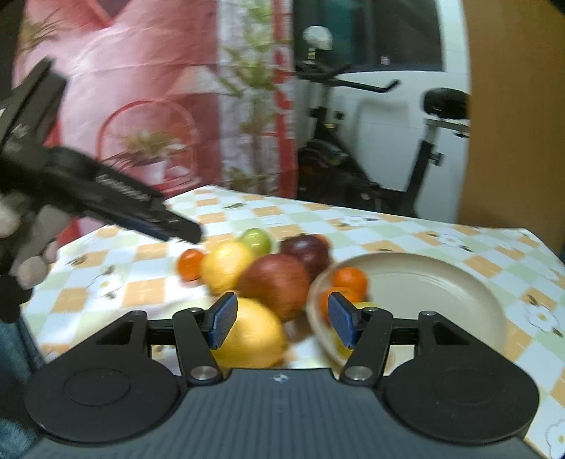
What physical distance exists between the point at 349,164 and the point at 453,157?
51.6 cm

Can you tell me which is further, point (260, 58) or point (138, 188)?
point (260, 58)

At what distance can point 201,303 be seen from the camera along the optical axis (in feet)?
0.877

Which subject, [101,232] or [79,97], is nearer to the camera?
[101,232]

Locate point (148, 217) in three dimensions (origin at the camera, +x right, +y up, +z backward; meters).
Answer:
(-0.084, 0.010, -0.152)

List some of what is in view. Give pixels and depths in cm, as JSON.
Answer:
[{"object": "big yellow-orange fruit", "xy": [253, 335], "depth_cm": 17.1}]

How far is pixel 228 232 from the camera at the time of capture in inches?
17.26

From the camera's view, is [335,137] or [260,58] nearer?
[260,58]

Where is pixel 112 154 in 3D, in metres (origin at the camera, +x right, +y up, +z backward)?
(-0.618, 0.288, -0.792)

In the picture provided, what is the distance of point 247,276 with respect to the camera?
0.224 meters

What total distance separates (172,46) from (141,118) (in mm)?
317

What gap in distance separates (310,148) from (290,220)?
37.29 inches

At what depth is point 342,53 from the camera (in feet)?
4.795

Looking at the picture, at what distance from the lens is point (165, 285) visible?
0.297 metres

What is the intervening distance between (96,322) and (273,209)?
0.399 metres

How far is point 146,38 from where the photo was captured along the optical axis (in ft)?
2.271

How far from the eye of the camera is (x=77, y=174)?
10.8 cm

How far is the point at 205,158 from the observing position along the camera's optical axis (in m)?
1.038
